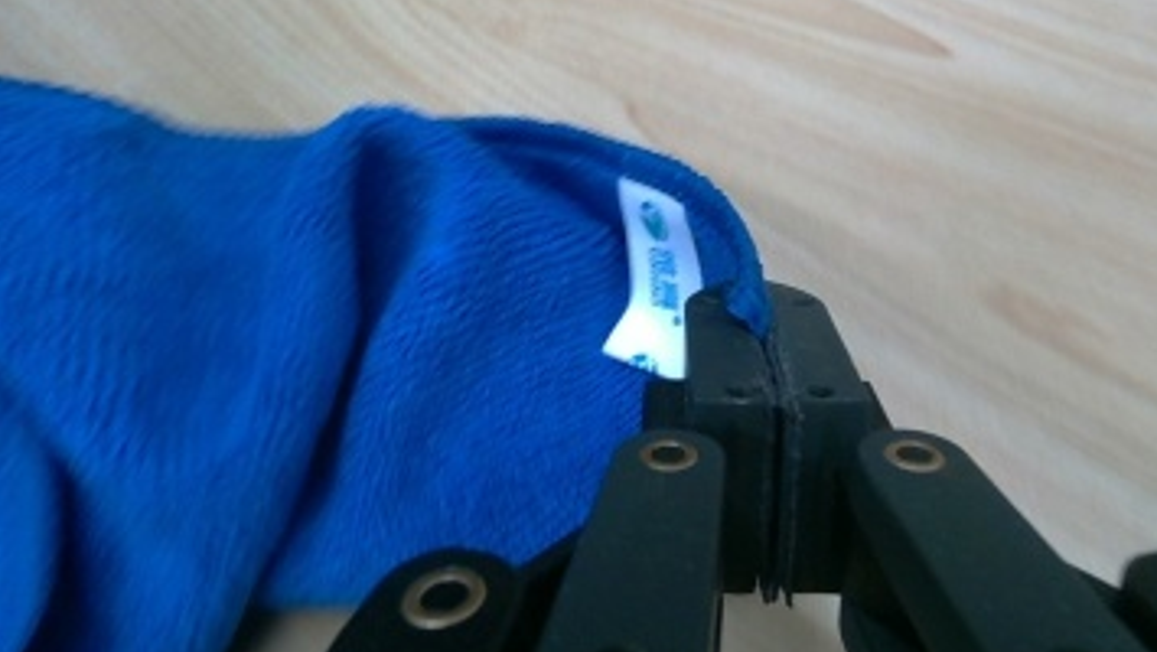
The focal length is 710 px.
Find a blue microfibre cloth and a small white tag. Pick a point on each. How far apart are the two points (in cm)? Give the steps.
Blue microfibre cloth: at (314, 396), depth ≈ 11.2 cm
Small white tag: at (646, 340), depth ≈ 11.1 cm
Offset in the image plane ≈ 5.4 cm
Depth offset = 11.2 - 11.1 = 0.1 cm
Distance = √(offset in the image plane² + depth offset²) = √(5.4² + 0.1²) = 5.4 cm
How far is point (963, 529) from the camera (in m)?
0.060
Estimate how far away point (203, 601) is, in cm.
9.0
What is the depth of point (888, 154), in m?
0.152
